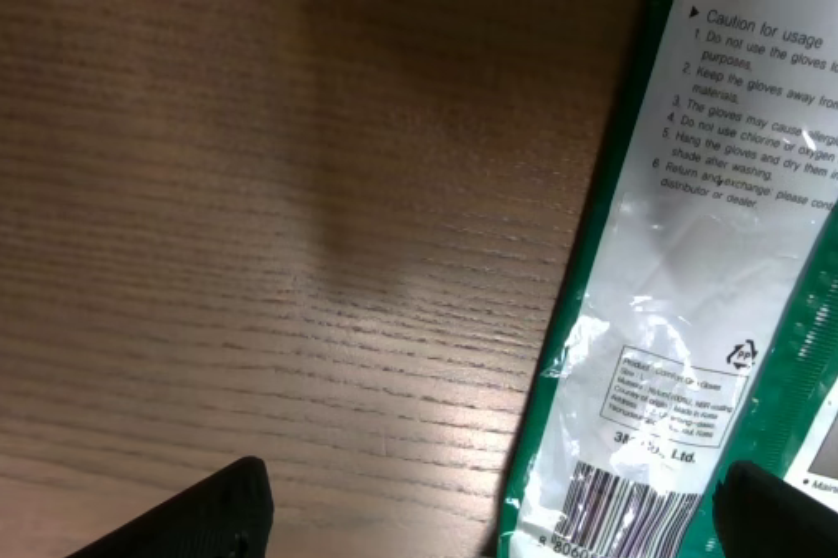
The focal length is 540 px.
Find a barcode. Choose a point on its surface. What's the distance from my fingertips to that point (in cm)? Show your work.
Where the fingertips would meet: pixel (484, 489), depth ≈ 9.5 cm
Barcode: pixel (625, 522), depth ≈ 15.2 cm
Ahead = object depth - fingertip depth = 15.2 - 9.5 = 5.7 cm
Right of the fingertips ≈ 3.9 cm
Down from the fingertips ≈ 3.0 cm
Straight-line distance = √(ahead² + right² + down²) = √(5.7² + 3.9² + 3.0²) = 7.5 cm
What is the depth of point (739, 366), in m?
0.136
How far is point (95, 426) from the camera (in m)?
0.152
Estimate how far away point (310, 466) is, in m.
0.158
